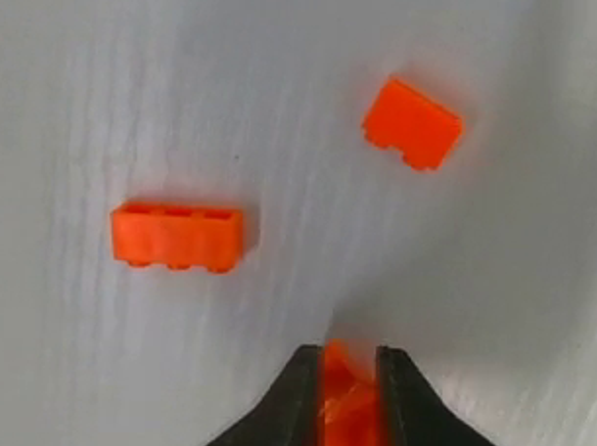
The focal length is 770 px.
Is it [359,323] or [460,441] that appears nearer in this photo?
[460,441]

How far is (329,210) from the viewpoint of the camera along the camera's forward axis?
147 mm

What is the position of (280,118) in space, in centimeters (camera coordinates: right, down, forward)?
(-0.3, -1.9, 14.4)

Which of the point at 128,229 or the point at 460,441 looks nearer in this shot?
the point at 460,441

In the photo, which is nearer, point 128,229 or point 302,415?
point 302,415

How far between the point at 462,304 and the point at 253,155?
4.9 cm

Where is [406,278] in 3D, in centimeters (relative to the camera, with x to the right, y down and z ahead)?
(2.1, 1.1, 14.9)

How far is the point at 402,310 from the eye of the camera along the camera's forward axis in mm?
151

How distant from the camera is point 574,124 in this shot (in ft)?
0.442

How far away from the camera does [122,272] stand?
0.159m

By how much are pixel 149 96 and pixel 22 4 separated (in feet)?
0.092

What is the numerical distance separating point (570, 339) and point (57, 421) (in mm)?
111

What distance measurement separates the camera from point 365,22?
136 mm

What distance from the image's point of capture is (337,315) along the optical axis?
15.3 centimetres

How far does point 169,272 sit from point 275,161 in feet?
0.106

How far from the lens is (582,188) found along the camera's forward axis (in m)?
0.138

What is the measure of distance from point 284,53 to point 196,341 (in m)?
0.061

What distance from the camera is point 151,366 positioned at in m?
0.164

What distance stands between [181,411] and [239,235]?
0.044 metres

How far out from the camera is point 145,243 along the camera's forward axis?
14.9cm

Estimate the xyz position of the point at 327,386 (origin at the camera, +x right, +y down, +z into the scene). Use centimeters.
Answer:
(0.6, 3.2, 14.9)
